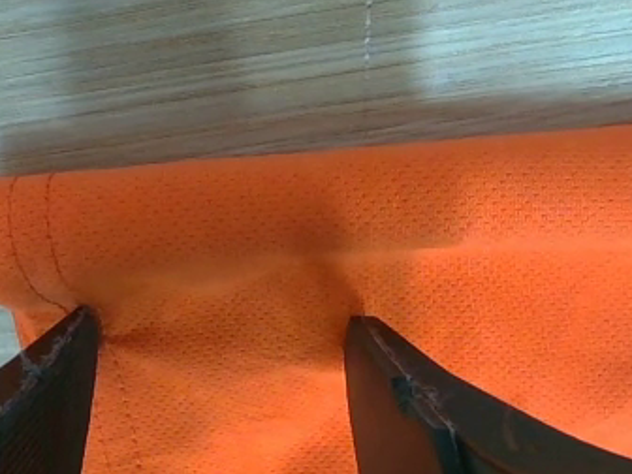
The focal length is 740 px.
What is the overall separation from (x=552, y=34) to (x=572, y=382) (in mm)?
73

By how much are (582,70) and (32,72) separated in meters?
0.097

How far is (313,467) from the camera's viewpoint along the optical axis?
0.543 ft

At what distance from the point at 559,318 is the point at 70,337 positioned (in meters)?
0.095

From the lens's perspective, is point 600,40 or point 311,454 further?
point 311,454

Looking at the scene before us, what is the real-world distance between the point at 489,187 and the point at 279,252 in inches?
1.49

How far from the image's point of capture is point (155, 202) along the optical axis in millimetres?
126

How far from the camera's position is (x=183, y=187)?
4.99 inches

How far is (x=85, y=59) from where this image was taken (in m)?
0.125

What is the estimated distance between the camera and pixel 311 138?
137 millimetres

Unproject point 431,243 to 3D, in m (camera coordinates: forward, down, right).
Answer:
(0.134, 0.001, 0.020)

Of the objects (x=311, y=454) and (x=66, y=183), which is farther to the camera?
(x=311, y=454)

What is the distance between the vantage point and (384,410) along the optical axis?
0.374ft

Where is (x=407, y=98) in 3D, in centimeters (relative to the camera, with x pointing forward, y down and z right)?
(13.5, -2.5, 1.6)

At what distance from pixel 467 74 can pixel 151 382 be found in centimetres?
8.7

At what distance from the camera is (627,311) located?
0.504 ft

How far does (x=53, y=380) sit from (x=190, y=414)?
0.053m

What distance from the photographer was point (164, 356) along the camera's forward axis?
0.487 feet

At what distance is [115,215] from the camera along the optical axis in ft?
0.413

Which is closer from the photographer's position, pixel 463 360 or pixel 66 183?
pixel 66 183

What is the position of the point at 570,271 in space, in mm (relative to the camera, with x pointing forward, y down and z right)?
(148, 7, 49)
